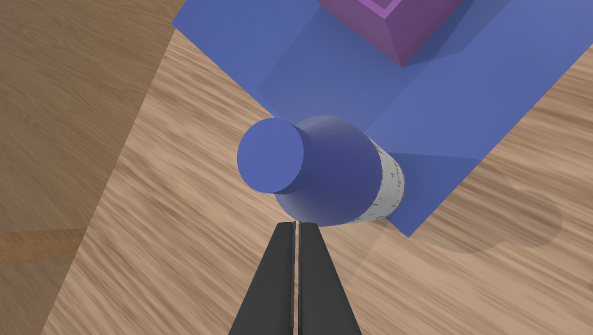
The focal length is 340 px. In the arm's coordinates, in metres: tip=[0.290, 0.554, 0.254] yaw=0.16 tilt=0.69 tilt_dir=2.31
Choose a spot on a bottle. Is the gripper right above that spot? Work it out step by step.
Bottle: pixel (336, 173)
Spot straight below the gripper: (392, 216)
Error right in the picture ~ 0.000 m
Error up in the picture ~ 0.022 m
Picture right, in the arm's axes = (cos(yaw), sin(yaw)) = (cos(0.16), sin(0.16)) = (0.987, 0.159)
Picture up, in the arm's axes = (-sin(yaw), cos(yaw)) = (-0.159, 0.987)
Move = error right * picture right + error up * picture up = 0.000 * (0.987, 0.159) + 0.022 * (-0.159, 0.987) = (-0.003, 0.022) m
Target = tip + move = (0.290, 0.554) + (-0.003, 0.022) = (0.287, 0.576) m
Length of the move = sqrt((-0.003)**2 + 0.022**2) = 0.022 m
Lined up (within 0.02 m)? 0.022 >= 0.02, so no
